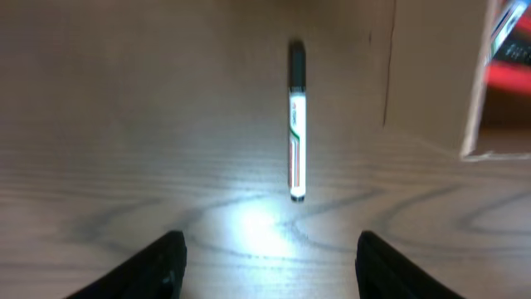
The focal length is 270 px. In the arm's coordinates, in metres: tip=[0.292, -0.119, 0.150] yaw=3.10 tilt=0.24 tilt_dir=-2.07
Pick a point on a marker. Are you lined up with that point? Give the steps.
Marker: at (297, 53)
Where the gripper would land: (248, 144)
Gap right in the picture ≈ 0.041 m
Gap up in the picture ≈ 0.079 m
Picture right, in the arm's axes = (cos(yaw), sin(yaw)) = (cos(3.10), sin(3.10)) = (-0.999, 0.042)
Picture up, in the arm's axes = (-sin(yaw), cos(yaw)) = (-0.042, -0.999)
Move = gap right × picture right + gap up × picture up = 0.041 × (-0.999, 0.042) + 0.079 × (-0.042, -0.999) = (-0.044, -0.077) m
New position = tip + move = (0.292, -0.119) + (-0.044, -0.077) = (0.248, -0.196) m
Length of the move = √((-0.044)² + (-0.077)²) = 0.089 m
Lined up (within 0.02 m)? 0.089 ≥ 0.02, so no
